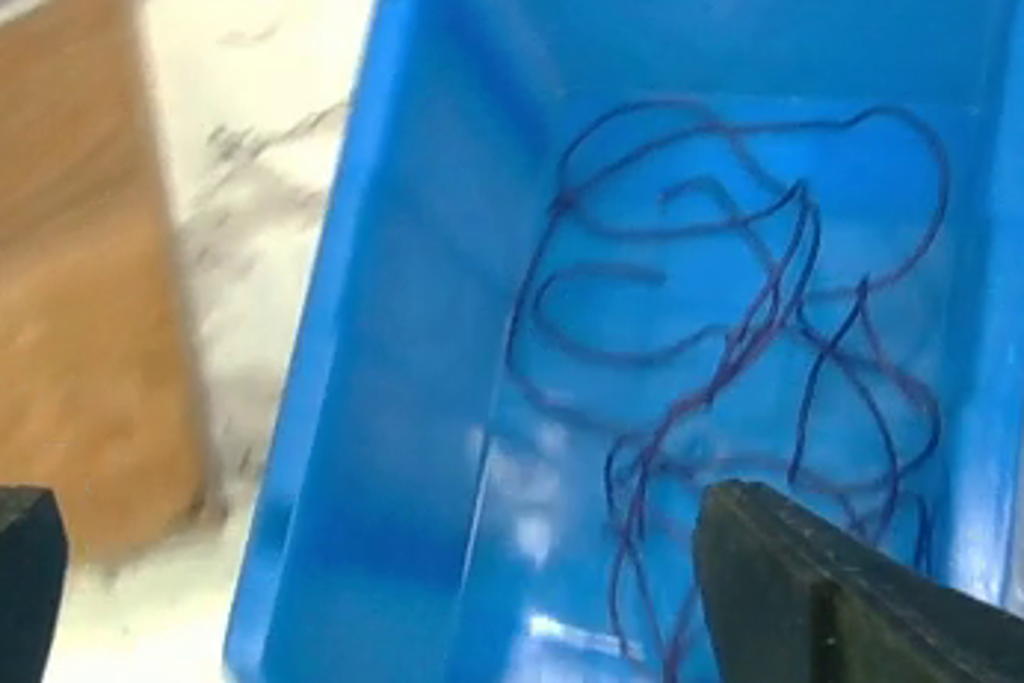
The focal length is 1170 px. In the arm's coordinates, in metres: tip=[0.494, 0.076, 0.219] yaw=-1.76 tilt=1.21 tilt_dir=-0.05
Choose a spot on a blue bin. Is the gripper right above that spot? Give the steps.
Blue bin: at (389, 530)
Where the gripper would land: (651, 627)
Error right in the image ~ -0.055 m
Error up in the image ~ 0.022 m
Image right, in the arm's axes = (cos(yaw), sin(yaw)) = (cos(-1.76), sin(-1.76)) = (-0.188, -0.982)
Image up, in the arm's axes = (-sin(yaw), cos(yaw)) = (0.982, -0.188)
Move = error right * image right + error up * image up = -0.055 * (-0.188, -0.982) + 0.022 * (0.982, -0.188) = (0.032, 0.050) m
Target = tip + move = (0.494, 0.076) + (0.032, 0.050) = (0.526, 0.126) m
Distance to move = sqrt(0.032**2 + 0.050**2) = 0.059 m
Lined up (within 0.02 m)? 0.059 >= 0.02, so no
